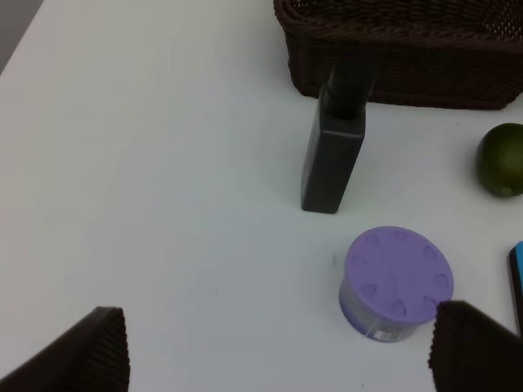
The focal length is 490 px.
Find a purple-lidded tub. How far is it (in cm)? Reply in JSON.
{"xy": [398, 275], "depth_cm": 34.9}
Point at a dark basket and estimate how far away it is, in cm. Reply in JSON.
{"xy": [442, 53], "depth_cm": 45.5}
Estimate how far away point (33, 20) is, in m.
0.577
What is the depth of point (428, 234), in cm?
43.9
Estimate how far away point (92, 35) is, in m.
0.567
